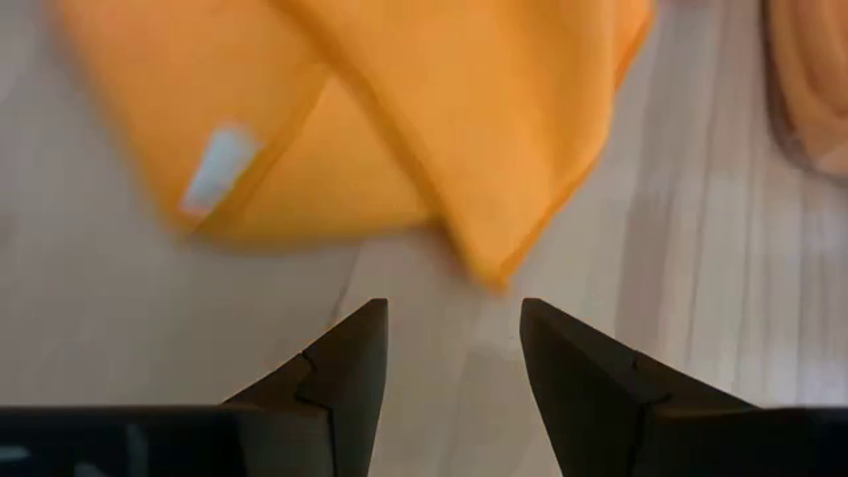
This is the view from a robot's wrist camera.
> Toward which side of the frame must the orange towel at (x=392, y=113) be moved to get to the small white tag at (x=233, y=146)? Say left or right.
Left.
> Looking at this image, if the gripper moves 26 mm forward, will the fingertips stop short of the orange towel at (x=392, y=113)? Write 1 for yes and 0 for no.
1
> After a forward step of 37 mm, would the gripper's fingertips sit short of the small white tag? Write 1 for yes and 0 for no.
0
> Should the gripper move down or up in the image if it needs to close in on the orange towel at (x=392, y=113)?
Up.
